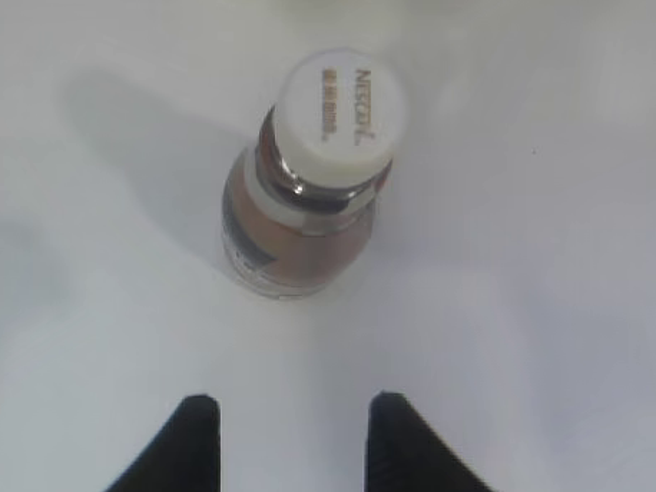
Of the spot at <259, 242> and the spot at <480, 239>, the camera is farther from the spot at <480, 239>.
Going straight from the spot at <259, 242> to the spot at <480, 239> covers 5.7 inches.
The spot at <280, 351> and the spot at <335, 288> are 1.5 inches apart.
From the viewpoint of this photo, the spot at <280, 351> is 12.6 inches away.
The estimated depth of the spot at <102, 5> from the camera is 13.4 inches.
A straight line from the spot at <29, 46> to the spot at <227, 461> would be 8.5 inches long.
